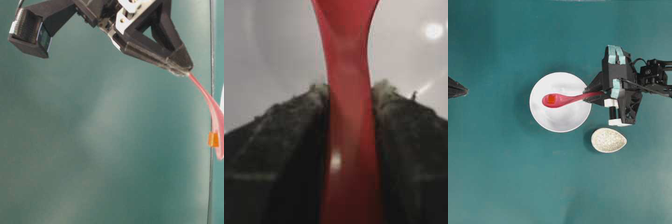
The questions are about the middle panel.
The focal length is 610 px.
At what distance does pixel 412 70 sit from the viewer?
0.295 m

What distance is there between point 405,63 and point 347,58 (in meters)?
0.136

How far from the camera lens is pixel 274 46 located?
0.290 metres

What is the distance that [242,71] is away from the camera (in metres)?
0.270

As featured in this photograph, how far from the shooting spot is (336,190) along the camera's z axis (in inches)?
5.94

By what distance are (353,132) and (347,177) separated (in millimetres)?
12

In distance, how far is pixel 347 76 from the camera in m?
0.162

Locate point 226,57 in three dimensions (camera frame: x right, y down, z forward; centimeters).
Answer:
(-4.8, -2.4, 26.4)

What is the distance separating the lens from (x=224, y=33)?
0.267 m

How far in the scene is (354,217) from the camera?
0.150 meters

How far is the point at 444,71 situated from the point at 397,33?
1.21 inches

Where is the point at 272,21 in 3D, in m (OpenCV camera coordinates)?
(-0.030, -0.044, 0.292)

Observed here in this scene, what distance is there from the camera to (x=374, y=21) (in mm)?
301

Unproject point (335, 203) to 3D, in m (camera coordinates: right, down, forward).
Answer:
(0.000, 0.022, 0.150)

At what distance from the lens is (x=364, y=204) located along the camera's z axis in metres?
0.150
